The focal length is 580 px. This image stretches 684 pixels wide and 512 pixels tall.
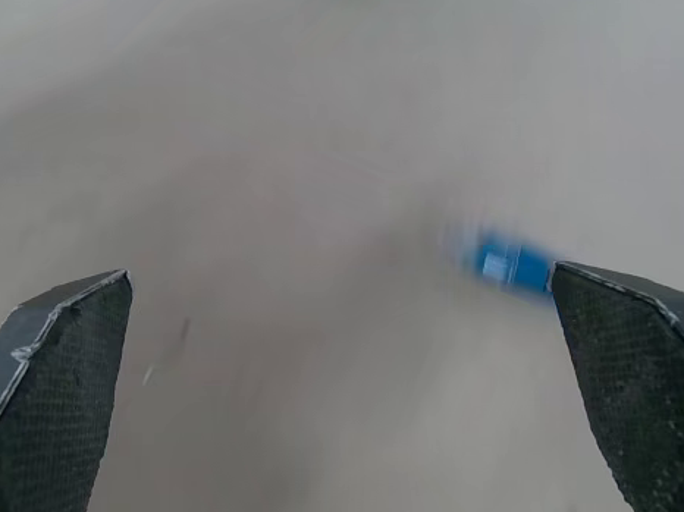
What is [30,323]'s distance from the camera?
0.071 m

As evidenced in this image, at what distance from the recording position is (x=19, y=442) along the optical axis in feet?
0.202

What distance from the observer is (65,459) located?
7.1cm

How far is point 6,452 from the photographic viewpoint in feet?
0.195

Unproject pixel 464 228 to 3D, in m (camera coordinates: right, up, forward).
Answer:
(0.033, 0.008, 0.163)

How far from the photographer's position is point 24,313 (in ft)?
0.242

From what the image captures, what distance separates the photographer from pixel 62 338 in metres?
0.072

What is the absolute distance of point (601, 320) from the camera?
0.299 feet

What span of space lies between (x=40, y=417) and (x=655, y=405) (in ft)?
0.249

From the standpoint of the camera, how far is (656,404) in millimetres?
78

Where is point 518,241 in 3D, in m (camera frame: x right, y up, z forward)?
(0.048, 0.004, 0.165)

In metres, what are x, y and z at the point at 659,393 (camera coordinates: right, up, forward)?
(0.040, -0.017, 0.077)

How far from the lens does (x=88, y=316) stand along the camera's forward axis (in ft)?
0.269
